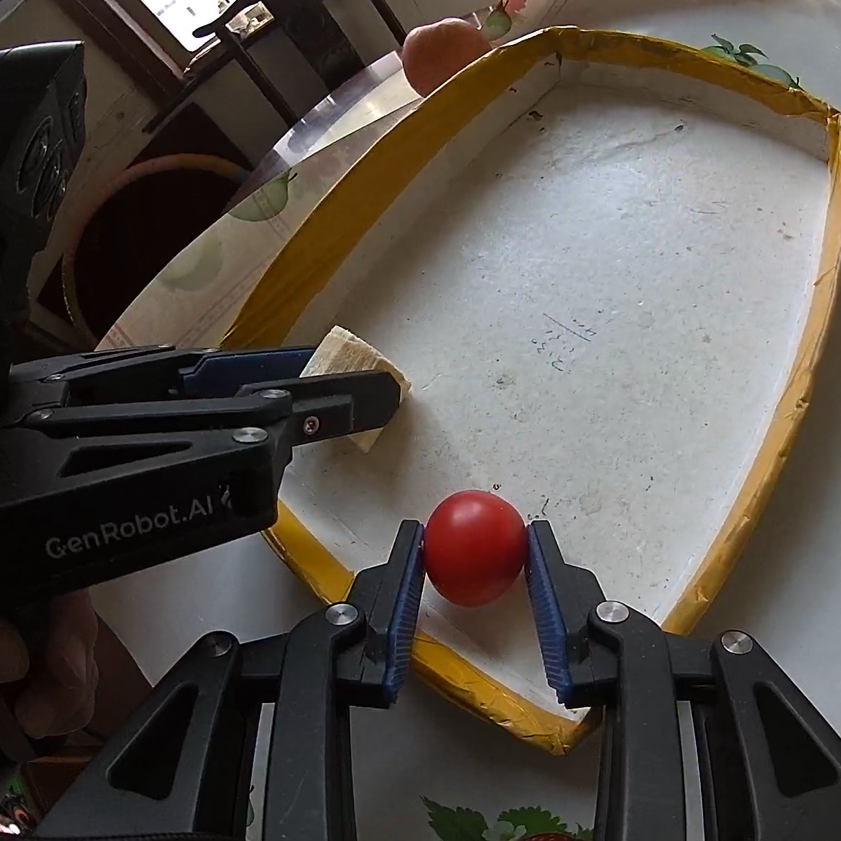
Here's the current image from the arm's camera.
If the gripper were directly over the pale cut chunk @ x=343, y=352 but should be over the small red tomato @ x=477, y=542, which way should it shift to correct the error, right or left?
right
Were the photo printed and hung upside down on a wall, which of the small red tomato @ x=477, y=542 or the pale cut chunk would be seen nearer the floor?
the pale cut chunk
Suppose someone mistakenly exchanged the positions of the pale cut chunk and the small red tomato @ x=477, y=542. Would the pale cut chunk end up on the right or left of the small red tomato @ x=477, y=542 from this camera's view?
right
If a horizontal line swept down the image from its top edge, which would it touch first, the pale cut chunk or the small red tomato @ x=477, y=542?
the pale cut chunk
